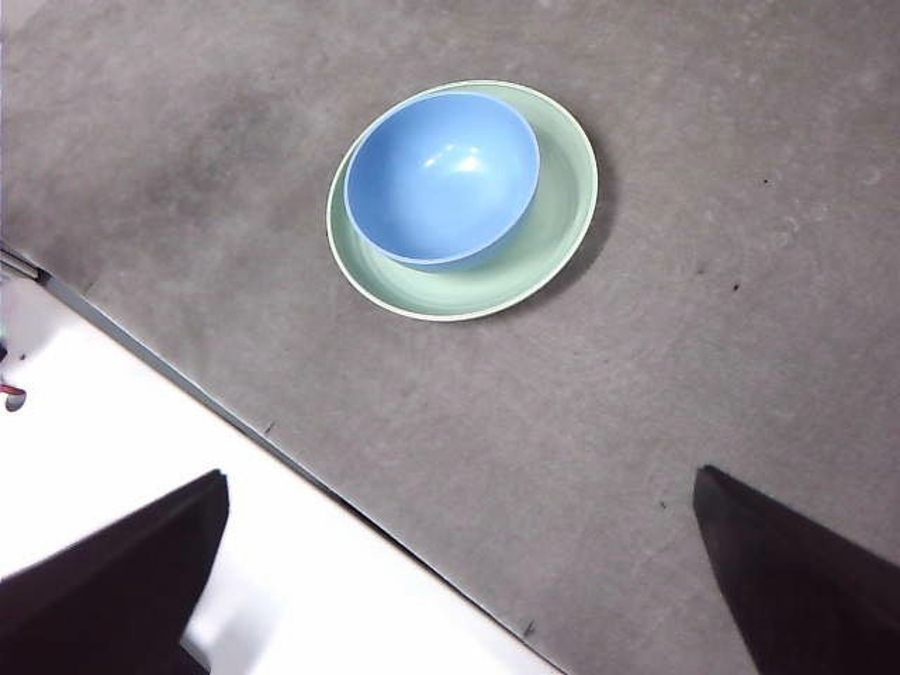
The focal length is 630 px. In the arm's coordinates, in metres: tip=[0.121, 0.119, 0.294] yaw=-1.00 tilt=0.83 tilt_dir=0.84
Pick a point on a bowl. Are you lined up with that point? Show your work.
Bowl: pixel (442, 176)
Spot straight below the gripper: (589, 580)
Offset right in the image ≈ -0.086 m
Offset up in the image ≈ 0.281 m
Image right, in the arm's axes = (cos(yaw), sin(yaw)) = (cos(-1.00), sin(-1.00)) = (0.540, -0.841)
Image up, in the arm's axes = (-sin(yaw), cos(yaw)) = (0.841, 0.540)
Move = offset right × image right + offset up × image up = -0.086 × (0.540, -0.841) + 0.281 × (0.841, 0.540) = (0.190, 0.224) m
Target = tip + move = (0.121, 0.119) + (0.190, 0.224) = (0.311, 0.343) m
Distance to move = √(0.190² + 0.224²) = 0.294 m
Lined up (within 0.02 m)? 0.294 ≥ 0.02, so no
